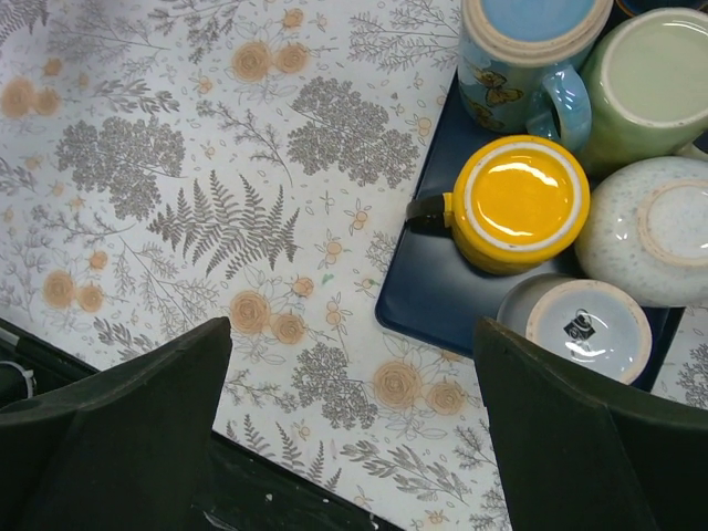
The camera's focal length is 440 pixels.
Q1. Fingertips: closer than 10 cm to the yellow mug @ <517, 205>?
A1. no

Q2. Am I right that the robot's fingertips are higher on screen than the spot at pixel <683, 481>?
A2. yes

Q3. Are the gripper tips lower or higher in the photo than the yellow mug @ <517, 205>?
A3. lower

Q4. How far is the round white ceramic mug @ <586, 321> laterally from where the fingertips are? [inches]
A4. 5.4 in to the right

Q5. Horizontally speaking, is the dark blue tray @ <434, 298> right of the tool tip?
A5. yes

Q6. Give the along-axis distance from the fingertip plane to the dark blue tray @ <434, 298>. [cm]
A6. roughly 13.3 cm

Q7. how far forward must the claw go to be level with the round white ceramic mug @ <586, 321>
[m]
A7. roughly 0.059 m

